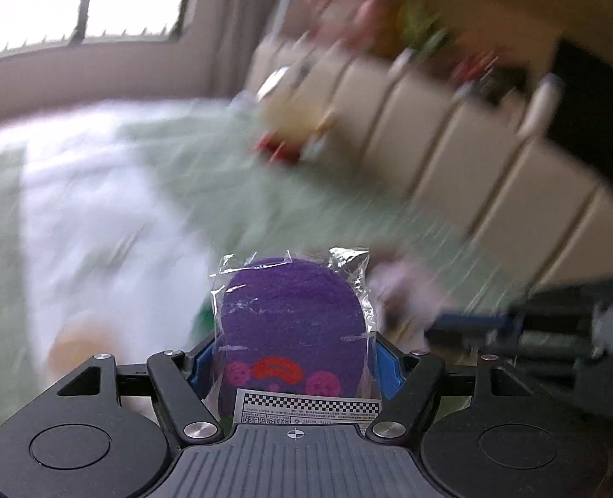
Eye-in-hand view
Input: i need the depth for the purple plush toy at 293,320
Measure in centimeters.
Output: Roughly 12.7 cm.
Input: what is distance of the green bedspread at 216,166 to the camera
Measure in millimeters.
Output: That's 750 mm.
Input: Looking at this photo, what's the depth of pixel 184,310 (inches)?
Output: Around 15.6 in.
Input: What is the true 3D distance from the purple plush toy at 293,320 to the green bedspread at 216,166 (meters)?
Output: Roughly 0.699 m.
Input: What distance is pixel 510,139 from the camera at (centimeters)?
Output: The depth is 58.4 cm.
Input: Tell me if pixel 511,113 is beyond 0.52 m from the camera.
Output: yes
